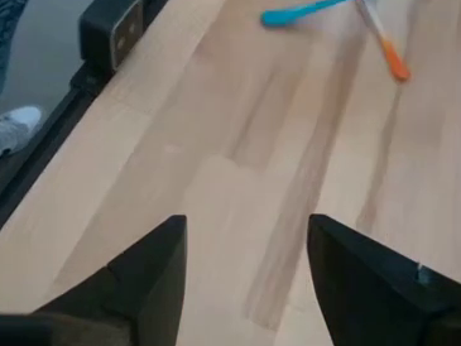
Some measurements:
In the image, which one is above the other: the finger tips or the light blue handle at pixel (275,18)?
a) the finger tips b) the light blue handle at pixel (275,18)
b)
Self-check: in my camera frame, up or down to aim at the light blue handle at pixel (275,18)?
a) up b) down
a)
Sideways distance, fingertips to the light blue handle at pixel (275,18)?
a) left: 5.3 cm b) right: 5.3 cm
b)
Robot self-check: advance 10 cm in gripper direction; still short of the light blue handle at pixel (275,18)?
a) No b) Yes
b)
